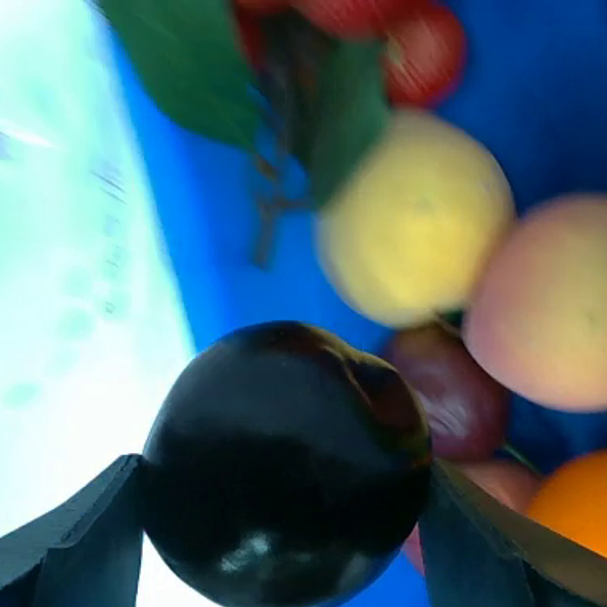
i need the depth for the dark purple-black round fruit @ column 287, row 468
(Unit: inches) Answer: 4.6 in, roughly.
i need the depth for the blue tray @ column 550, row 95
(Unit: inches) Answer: 10.2 in, roughly.
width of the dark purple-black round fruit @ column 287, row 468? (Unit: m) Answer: Just about 0.057 m.
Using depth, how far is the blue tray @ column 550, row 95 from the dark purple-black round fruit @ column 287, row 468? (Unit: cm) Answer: It's about 22.7 cm.
